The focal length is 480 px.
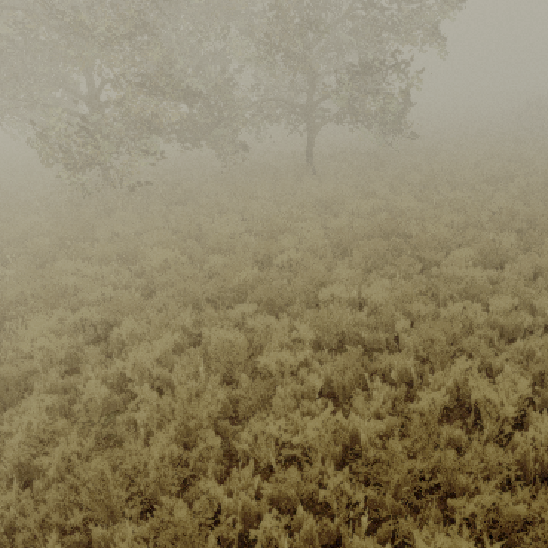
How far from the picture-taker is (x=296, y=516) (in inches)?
165

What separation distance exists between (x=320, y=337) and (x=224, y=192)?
10.2 meters

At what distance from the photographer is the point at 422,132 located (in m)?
28.9

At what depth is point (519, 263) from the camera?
8.48 m

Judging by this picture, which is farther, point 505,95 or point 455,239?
point 505,95

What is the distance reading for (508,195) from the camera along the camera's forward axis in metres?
13.2

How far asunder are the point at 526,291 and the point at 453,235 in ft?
11.5

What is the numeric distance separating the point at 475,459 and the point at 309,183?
12.5 m

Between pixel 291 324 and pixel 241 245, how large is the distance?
397cm

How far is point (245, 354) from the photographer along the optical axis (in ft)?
20.8

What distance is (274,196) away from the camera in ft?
50.4

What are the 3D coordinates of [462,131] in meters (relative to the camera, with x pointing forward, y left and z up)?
(26.97, -11.40, 8.61)

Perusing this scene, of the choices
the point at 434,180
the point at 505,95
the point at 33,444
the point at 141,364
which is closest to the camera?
the point at 33,444

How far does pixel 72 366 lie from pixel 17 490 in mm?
2557

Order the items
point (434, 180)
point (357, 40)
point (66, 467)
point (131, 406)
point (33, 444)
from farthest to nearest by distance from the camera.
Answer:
point (357, 40) > point (434, 180) > point (131, 406) > point (33, 444) > point (66, 467)

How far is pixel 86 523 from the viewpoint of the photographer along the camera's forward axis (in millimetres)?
4848

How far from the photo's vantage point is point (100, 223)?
13.5m

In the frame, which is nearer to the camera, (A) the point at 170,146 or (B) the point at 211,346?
(B) the point at 211,346

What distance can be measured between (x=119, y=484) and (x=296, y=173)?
14334 mm

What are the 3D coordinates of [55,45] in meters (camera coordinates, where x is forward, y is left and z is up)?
(13.07, 5.43, 5.86)

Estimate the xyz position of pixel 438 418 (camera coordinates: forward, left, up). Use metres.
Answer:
(5.45, -1.98, -1.71)

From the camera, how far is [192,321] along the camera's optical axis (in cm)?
764

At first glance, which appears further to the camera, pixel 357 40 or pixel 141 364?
pixel 357 40
